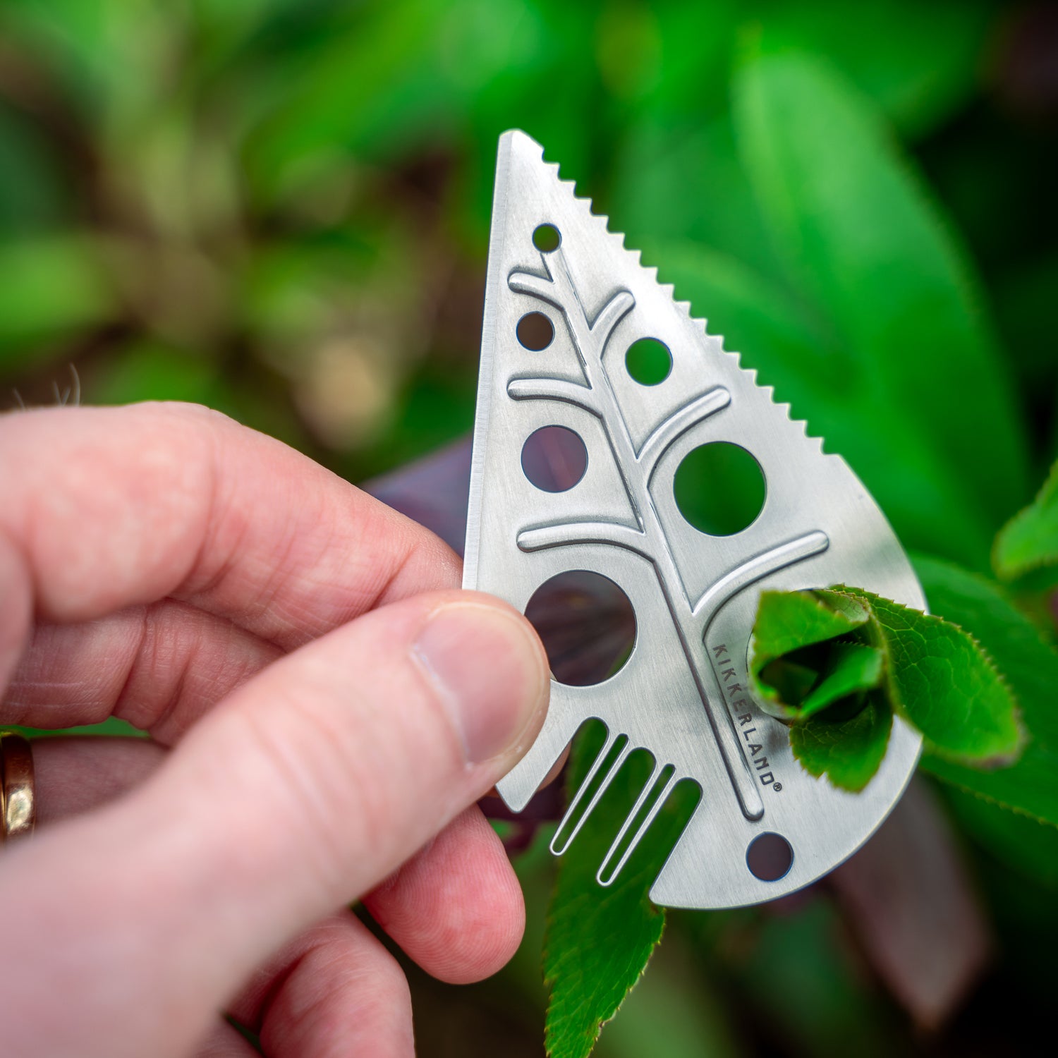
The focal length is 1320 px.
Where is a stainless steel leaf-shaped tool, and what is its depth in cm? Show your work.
Location: (659, 549)
Edge pixels: (516, 131), (781, 893)
Span in the image = √((781 - 516)² + (893 - 131)²) = 807 px
Actual span ≈ 9.4 cm
Distance = focal length · actual span / span in the image = 1320 · 9.4 / 807 = 15.4 cm
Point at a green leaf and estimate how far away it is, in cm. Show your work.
Location: (882, 270)
Edge pixels: (764, 58), (1009, 507)
Span in the image = √((1009 - 764)² + (507 - 58)²) = 511 px
Actual span ≈ 7.3 cm
Distance = focal length · actual span / span in the image = 1320 · 7.3 / 511 = 18.9 cm
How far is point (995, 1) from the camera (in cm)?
22.2
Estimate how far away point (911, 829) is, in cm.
19.3
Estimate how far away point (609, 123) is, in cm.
25.0
